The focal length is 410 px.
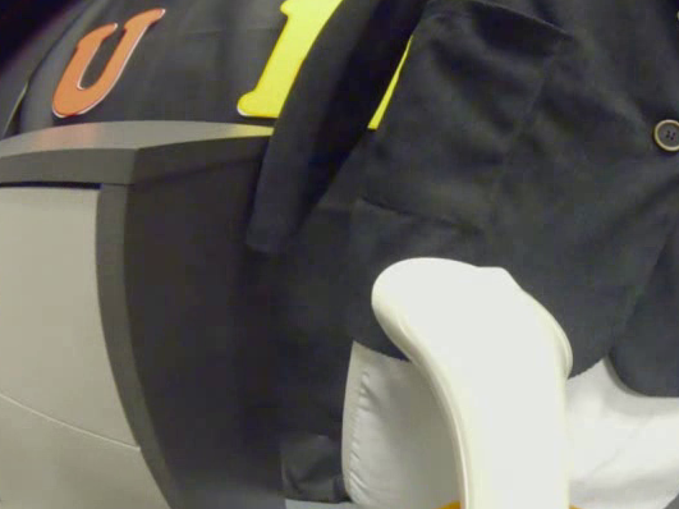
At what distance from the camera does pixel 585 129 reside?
19.2 cm

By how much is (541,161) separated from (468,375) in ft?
0.489

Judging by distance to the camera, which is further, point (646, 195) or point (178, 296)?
point (178, 296)

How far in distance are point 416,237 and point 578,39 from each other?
16.7 centimetres

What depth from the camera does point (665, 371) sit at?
20.3 centimetres

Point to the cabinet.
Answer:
(39,311)

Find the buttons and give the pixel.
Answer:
[670, 134]

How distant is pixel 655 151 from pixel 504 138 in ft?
0.298

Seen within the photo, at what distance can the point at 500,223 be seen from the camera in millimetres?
209

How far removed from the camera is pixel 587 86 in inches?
7.31

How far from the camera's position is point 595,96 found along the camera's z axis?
18.5 cm

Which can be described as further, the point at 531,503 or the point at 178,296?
the point at 178,296

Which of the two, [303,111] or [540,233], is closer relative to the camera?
[540,233]

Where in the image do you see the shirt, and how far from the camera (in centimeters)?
(577, 170), 19.5 centimeters

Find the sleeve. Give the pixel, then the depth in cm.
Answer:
(335, 81), 26.2 cm

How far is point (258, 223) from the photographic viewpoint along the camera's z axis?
0.978 feet

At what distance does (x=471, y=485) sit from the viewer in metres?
0.096

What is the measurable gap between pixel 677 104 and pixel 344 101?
21.2 centimetres

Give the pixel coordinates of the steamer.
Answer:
(487, 412)

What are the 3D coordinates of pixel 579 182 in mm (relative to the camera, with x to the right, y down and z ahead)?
(124, -51, 196)

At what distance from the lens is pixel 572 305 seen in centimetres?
20.2

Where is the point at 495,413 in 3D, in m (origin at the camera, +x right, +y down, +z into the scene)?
(0.044, 0.054, 0.106)
